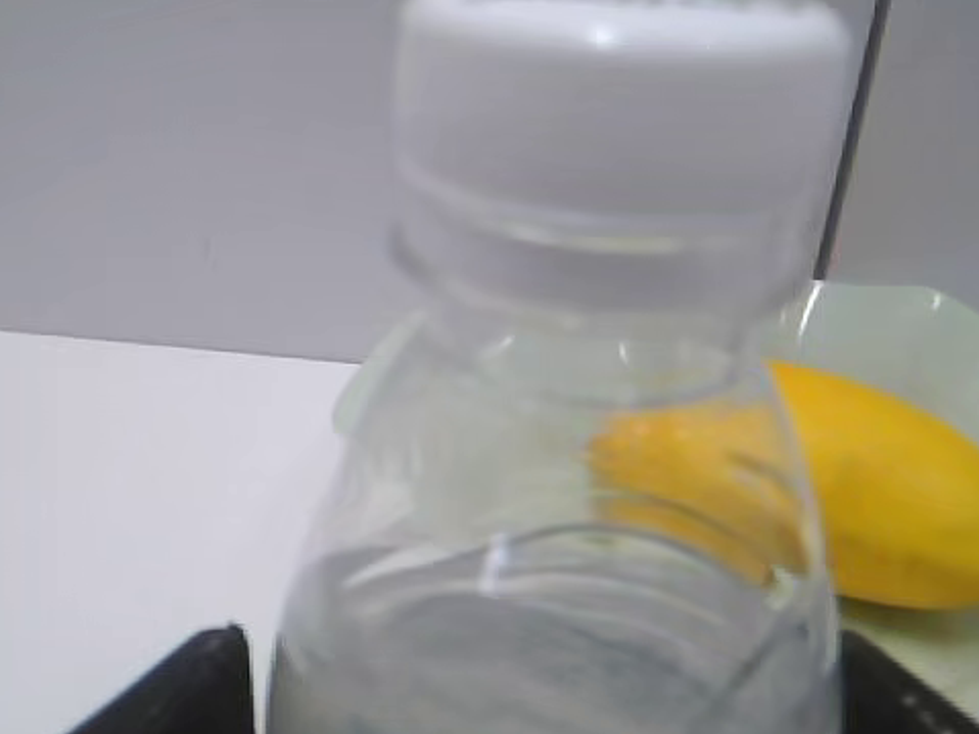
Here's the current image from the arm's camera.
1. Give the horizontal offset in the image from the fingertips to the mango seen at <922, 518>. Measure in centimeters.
Roughly 10.0 centimeters to the right for the mango seen at <922, 518>.
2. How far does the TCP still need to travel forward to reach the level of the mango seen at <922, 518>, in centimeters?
Still 12.2 centimeters.
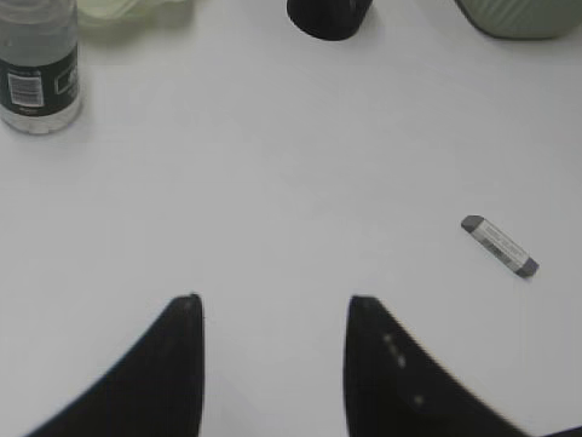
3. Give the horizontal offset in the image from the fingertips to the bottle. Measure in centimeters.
Roughly 14.4 centimeters to the left for the bottle.
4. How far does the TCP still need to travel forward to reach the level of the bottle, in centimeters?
Still 26.8 centimeters.
